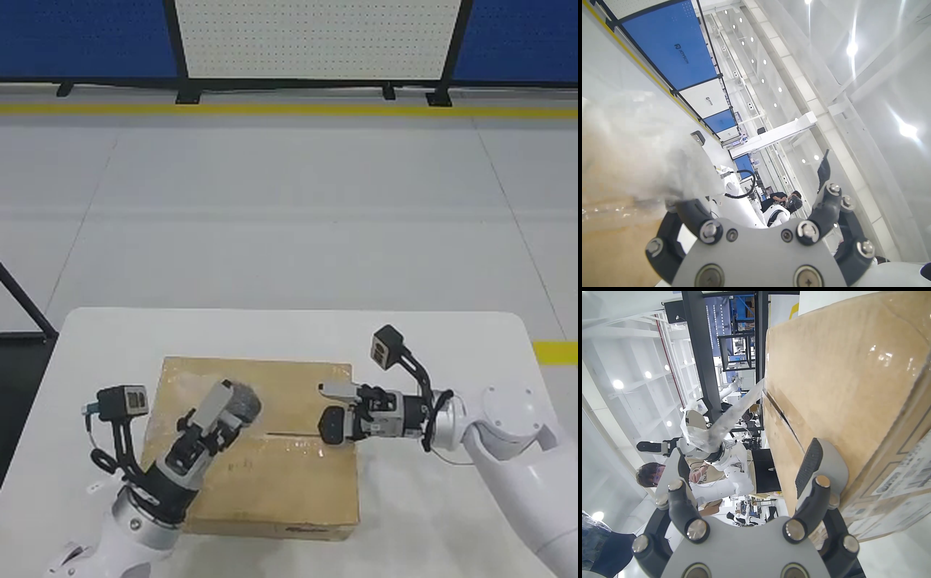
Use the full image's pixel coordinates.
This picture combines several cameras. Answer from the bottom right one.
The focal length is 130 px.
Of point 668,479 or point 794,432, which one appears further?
point 794,432

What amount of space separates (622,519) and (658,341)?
18.977ft

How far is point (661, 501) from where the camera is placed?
0.074m

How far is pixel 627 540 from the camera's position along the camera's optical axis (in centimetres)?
39.3

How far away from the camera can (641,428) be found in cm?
388.9

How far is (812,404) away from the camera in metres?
0.123

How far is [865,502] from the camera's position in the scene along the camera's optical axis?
9.5 cm

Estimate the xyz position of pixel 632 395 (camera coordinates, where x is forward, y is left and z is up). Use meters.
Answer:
(3.650, 3.624, 1.167)

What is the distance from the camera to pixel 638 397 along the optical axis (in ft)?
12.679

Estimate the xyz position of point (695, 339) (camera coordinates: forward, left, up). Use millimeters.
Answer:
(611, 293, 466)

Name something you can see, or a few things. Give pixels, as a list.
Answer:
- closed cardboard box [841, 386]

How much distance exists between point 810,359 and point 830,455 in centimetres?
9.0

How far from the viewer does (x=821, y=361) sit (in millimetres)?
109

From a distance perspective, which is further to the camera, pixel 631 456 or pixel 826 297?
pixel 631 456

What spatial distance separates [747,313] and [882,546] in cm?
428.3

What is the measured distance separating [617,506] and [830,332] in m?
4.530

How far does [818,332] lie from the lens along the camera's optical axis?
0.356ft

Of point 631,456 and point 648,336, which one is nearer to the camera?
point 631,456
